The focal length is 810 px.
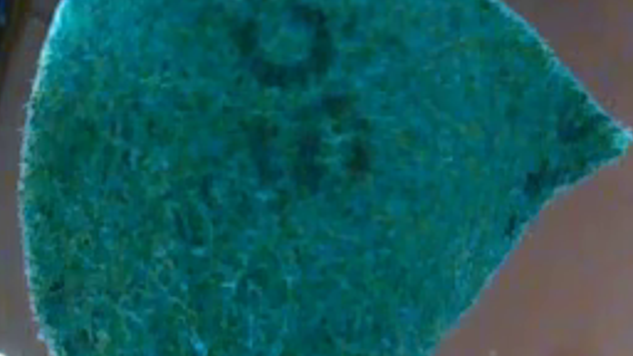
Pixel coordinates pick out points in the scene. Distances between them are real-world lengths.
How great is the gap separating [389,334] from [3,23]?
0.087m

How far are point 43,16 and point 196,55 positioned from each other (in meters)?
0.064

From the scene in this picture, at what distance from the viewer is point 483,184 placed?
78 millimetres

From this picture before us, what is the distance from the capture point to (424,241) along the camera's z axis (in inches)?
2.96

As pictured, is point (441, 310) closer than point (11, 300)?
Yes

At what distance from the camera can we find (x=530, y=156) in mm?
80

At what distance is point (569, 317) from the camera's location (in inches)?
6.02

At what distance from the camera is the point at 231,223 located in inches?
2.88

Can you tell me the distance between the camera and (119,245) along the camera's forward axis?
0.244ft

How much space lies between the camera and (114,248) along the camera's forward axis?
0.245 ft

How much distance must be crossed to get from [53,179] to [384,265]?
0.033 meters

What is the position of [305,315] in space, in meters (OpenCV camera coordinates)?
(-0.001, 0.013, 0.073)

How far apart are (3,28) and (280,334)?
8.2 centimetres

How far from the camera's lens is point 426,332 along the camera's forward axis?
75mm

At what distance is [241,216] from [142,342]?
0.015m

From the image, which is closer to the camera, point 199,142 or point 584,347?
point 199,142

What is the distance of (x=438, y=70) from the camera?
78 millimetres

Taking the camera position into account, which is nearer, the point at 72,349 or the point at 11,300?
the point at 72,349

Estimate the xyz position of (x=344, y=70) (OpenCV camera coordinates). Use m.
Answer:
(0.003, -0.010, 0.076)

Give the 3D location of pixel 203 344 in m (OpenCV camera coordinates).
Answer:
(-0.010, 0.015, 0.072)
